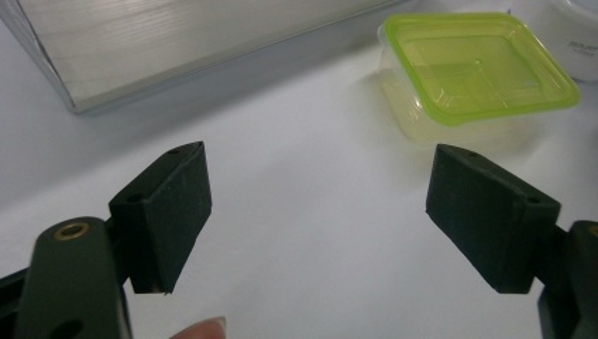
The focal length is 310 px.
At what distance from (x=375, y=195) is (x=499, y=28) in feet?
0.658

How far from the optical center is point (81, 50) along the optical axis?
0.731ft

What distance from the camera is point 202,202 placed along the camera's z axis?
0.100m

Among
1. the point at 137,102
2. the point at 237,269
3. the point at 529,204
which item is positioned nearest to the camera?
the point at 529,204

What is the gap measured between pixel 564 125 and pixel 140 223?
1.274 feet

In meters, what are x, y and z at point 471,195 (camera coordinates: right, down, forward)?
(0.050, 0.007, 0.088)

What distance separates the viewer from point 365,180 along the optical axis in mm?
232

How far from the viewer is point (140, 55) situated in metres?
0.231

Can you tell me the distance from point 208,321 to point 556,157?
32.5 centimetres

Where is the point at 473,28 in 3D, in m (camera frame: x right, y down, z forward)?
(0.155, -0.125, 0.270)

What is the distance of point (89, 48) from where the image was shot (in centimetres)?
22.5

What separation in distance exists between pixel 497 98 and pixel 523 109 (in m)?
0.020

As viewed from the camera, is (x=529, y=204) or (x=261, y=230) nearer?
(x=529, y=204)

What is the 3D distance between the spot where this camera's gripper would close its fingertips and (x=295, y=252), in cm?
10.5

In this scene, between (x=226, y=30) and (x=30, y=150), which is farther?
(x=226, y=30)

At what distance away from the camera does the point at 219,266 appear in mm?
182

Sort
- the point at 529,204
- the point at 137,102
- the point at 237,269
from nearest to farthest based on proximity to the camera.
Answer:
the point at 529,204 < the point at 237,269 < the point at 137,102

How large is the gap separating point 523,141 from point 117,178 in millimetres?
340

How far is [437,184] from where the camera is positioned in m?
0.102

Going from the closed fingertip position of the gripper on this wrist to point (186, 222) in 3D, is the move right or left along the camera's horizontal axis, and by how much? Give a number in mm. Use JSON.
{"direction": "left", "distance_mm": 37}

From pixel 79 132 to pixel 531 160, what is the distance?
0.365m

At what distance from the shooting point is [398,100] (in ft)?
0.916

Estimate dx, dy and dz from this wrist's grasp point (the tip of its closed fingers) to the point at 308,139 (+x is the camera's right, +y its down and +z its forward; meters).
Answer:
(0.002, -0.019, 0.132)

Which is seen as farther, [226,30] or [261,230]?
[226,30]

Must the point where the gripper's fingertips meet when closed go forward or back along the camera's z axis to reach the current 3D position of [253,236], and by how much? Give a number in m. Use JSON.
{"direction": "forward", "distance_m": 0.087}

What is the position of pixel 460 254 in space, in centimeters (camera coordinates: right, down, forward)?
(11.5, 6.1, 21.7)

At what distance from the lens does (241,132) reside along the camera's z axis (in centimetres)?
23.1
